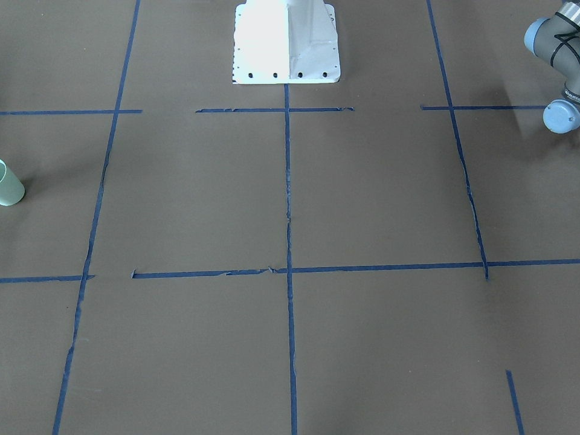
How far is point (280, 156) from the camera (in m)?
0.943
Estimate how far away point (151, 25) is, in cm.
108.3
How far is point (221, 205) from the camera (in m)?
0.887
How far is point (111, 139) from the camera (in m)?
0.943
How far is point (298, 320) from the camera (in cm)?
79.5
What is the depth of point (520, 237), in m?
0.886
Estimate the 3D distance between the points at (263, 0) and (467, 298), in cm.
76.6
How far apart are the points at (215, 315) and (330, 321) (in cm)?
21.8
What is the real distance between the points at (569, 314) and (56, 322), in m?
0.983
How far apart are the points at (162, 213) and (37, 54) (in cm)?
55.7
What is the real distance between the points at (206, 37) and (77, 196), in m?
0.515
